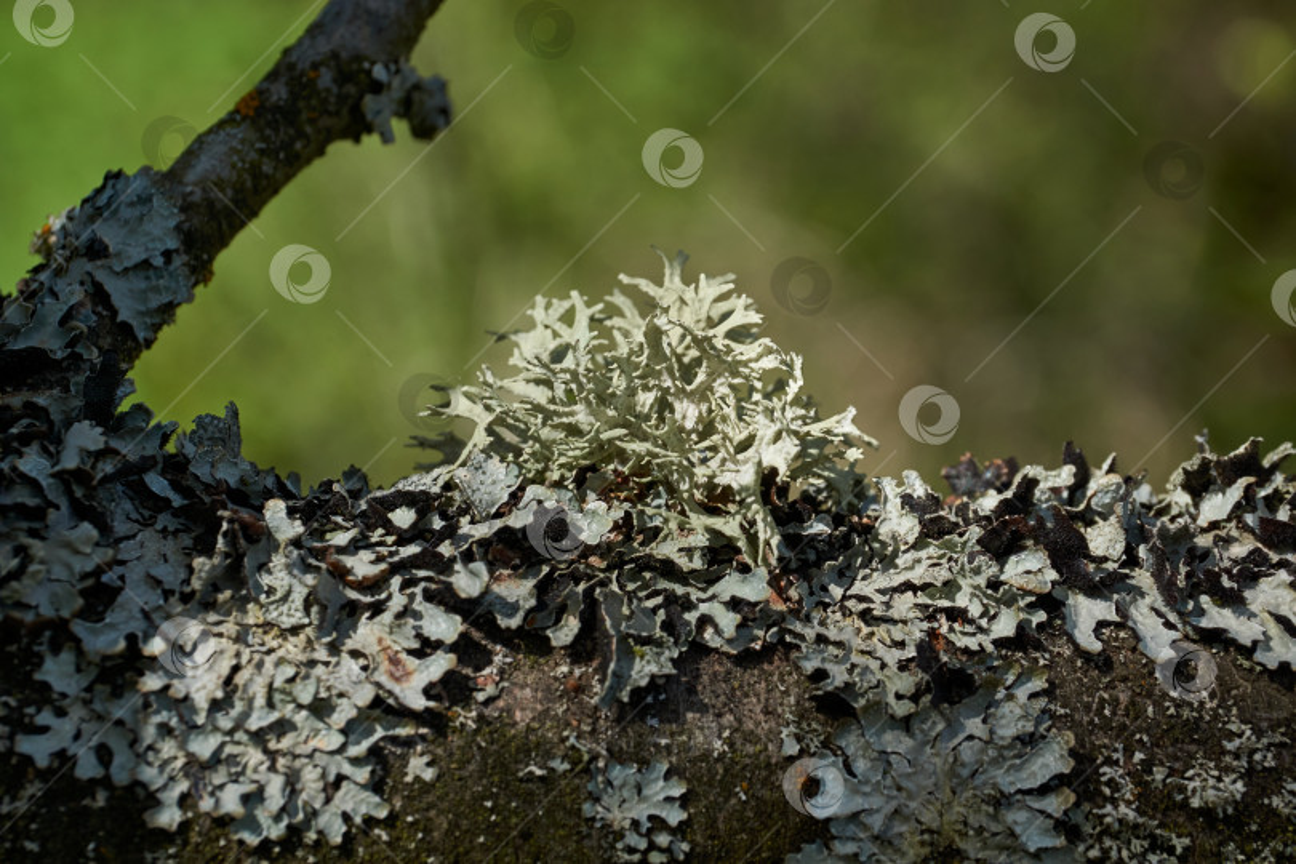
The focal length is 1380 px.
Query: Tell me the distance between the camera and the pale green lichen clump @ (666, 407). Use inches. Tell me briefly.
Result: Maybe 6.0 inches.
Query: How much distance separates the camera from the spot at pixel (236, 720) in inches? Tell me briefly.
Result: About 4.8 inches.
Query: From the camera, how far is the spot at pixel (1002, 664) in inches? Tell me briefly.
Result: Maybe 5.2 inches.
